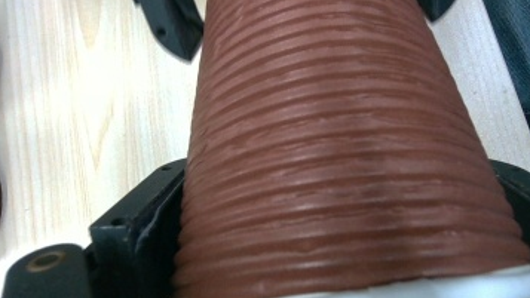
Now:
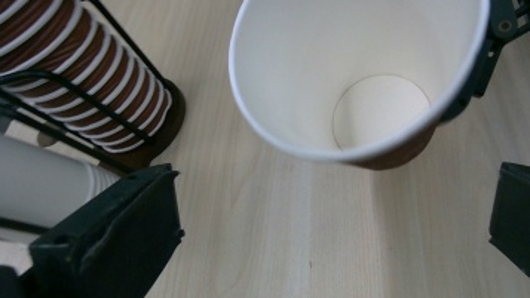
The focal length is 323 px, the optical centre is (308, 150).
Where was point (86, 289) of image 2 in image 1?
on the gripper
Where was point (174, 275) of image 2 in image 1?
hidden
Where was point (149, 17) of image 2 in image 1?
out of view
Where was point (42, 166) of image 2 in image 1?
out of view
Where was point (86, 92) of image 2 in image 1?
out of view
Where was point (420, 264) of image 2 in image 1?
hidden
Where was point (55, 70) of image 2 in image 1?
out of view
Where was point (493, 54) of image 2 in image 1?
moved
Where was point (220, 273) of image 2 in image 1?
hidden
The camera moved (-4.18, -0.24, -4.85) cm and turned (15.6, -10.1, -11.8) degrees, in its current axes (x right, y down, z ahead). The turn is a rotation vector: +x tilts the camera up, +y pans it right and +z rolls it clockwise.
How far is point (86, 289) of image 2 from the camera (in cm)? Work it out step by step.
Same point in image 1: it moves with the camera, so can't triangulate
Depth ≈ 5.5 cm
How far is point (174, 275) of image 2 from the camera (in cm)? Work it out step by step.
Same point in image 1: hidden, so can't triangulate
Depth ≈ 25.8 cm
